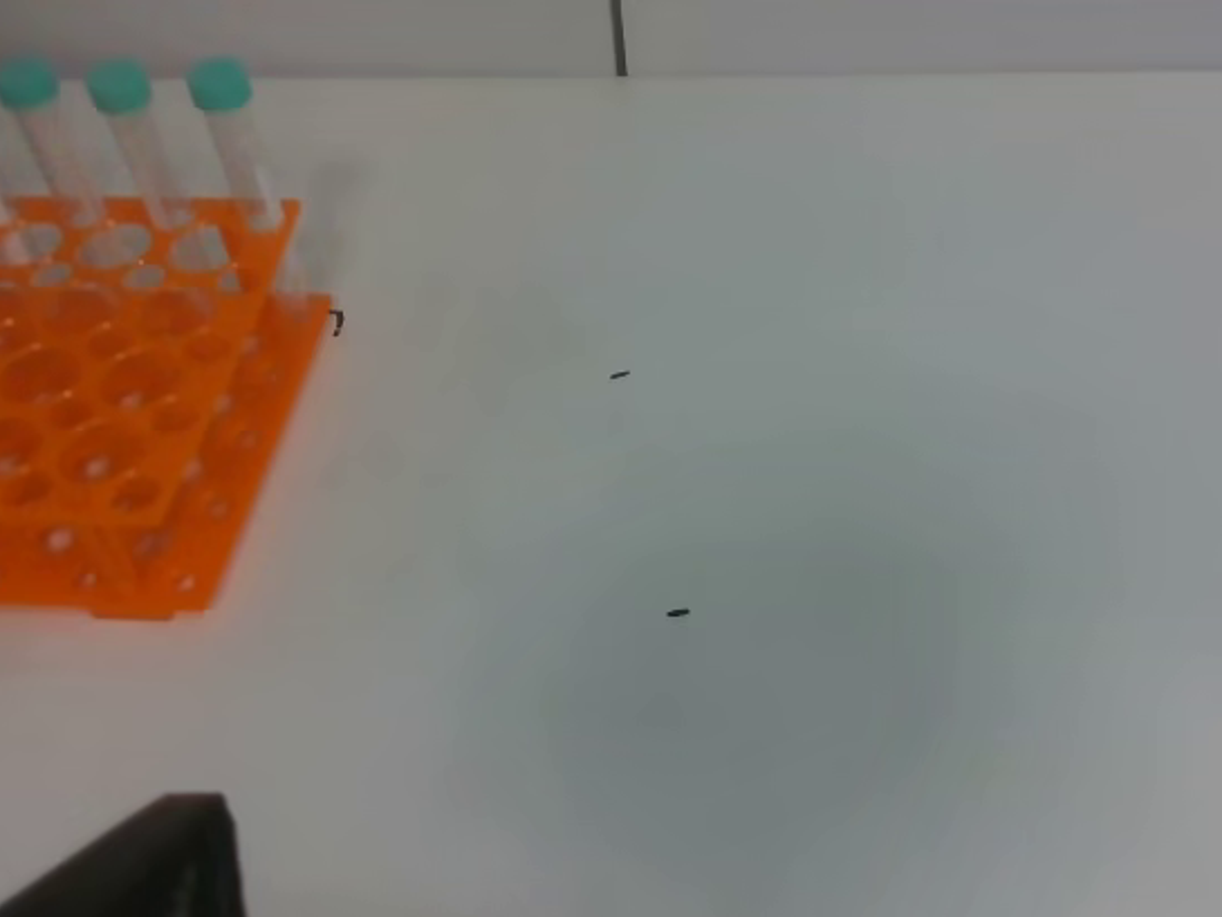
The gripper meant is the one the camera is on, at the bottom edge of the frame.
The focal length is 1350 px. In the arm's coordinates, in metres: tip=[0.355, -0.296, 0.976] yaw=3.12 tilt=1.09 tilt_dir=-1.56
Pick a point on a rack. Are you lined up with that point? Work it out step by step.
Rack: at (102, 449)
Where the gripper would land if it went straight down: below the image
Offset right in the image ≈ -0.220 m
Offset up in the image ≈ 0.268 m
Image right, in the arm's axes = (cos(yaw), sin(yaw)) = (cos(3.12), sin(3.12)) = (-1.000, 0.022)
Image up, in the arm's axes = (-sin(yaw), cos(yaw)) = (-0.022, -1.000)
Move = offset right · image right + offset up · image up = -0.220 · (-1.000, 0.022) + 0.268 · (-0.022, -1.000) = (0.214, -0.273) m
Goal = tip + move = (0.355, -0.296) + (0.214, -0.273) = (0.569, -0.569) m
Length of the move = √(0.214² + (-0.273)²) = 0.347 m
Lined up (within 0.02 m)? 0.347 ≥ 0.02, so no
